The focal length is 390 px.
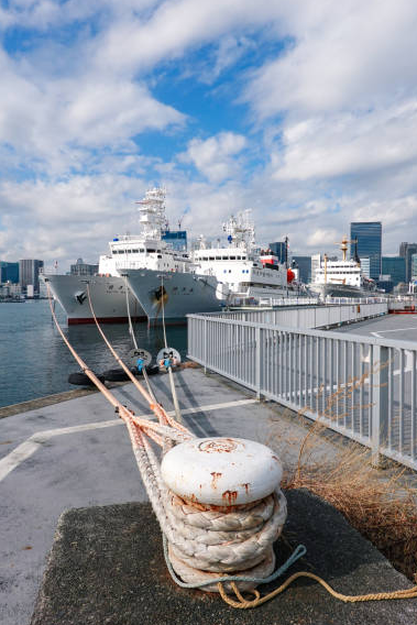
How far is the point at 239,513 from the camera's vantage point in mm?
1780

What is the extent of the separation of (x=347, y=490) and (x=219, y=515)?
4.17 feet

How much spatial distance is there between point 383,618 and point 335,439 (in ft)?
8.98

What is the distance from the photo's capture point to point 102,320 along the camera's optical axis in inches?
1749

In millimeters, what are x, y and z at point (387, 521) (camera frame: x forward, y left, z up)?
(2410, -1106, -1286)

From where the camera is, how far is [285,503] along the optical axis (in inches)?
76.5

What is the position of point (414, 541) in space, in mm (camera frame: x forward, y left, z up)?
(2257, -1187, -1323)

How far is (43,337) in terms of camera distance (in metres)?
34.1

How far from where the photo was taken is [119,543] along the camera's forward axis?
6.99 ft

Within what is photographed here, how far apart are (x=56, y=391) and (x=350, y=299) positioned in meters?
44.9

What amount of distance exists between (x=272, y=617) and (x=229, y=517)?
16.1 inches

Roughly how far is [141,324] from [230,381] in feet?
126

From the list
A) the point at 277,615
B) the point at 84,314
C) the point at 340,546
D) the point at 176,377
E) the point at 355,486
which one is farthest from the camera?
the point at 84,314

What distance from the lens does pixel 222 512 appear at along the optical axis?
5.84ft

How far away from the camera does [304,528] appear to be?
2.23 metres

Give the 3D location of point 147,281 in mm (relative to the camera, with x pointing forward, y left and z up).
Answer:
(37722, 5949, 3079)

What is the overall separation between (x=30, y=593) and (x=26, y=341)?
32202 millimetres

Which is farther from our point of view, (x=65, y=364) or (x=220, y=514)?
(x=65, y=364)

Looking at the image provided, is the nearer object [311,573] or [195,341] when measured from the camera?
[311,573]

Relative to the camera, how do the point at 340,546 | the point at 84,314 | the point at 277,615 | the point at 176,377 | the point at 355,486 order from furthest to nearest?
the point at 84,314, the point at 176,377, the point at 355,486, the point at 340,546, the point at 277,615

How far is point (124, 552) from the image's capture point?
2042 millimetres

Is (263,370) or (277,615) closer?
(277,615)

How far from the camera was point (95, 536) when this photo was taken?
2.18 meters
